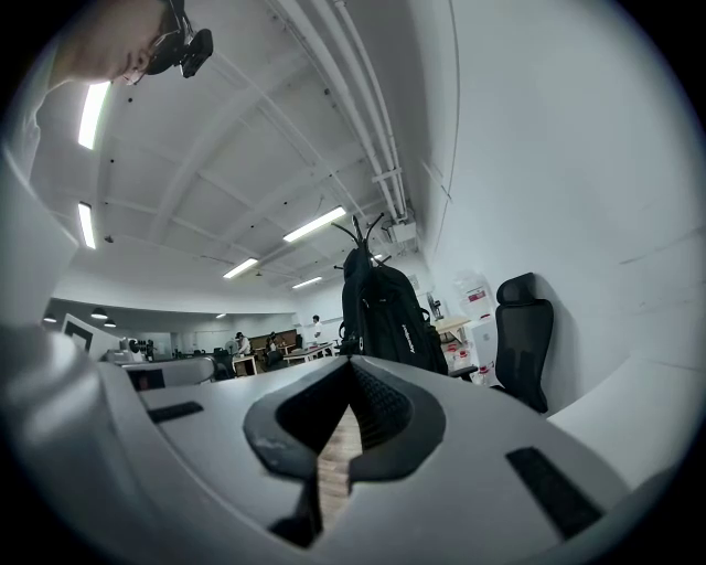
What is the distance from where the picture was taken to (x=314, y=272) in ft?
16.26

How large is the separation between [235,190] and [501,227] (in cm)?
341.6

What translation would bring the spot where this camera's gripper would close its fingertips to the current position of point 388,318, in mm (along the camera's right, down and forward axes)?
(129, 83, 460)

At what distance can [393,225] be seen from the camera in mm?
3160

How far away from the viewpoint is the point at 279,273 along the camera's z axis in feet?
15.74

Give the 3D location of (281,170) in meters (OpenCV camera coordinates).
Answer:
(-1.108, -1.681, 2.188)

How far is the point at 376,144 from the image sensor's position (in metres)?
1.42

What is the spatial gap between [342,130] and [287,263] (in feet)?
12.03

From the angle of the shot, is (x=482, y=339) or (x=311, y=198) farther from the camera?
(x=311, y=198)

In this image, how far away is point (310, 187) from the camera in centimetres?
259.9

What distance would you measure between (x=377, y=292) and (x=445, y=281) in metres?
2.90

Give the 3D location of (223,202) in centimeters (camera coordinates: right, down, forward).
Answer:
(-230.2, -136.0, 235.0)

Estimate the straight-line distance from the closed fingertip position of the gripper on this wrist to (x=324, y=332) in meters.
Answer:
4.89

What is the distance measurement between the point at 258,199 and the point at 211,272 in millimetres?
2764

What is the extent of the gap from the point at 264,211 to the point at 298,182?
36.58 inches

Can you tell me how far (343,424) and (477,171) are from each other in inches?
108.73

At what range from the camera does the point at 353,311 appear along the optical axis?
0.62 metres

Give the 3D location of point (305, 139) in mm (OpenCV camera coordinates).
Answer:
(-477, -1370, 1317)

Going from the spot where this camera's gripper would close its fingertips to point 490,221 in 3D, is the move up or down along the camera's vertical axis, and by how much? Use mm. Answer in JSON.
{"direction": "up", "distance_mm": 453}

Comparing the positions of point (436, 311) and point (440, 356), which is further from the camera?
point (436, 311)

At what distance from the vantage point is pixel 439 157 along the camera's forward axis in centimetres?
124.8

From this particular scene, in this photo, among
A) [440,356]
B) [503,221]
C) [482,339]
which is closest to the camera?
[440,356]

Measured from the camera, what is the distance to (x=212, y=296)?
145.33 inches

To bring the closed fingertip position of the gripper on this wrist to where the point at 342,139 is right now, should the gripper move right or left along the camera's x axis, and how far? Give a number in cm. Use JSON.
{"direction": "left", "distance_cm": 15.0}

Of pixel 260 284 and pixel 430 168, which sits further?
pixel 260 284

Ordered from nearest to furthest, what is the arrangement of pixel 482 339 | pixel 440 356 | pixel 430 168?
pixel 440 356 < pixel 482 339 < pixel 430 168

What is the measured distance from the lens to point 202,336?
423.7 centimetres
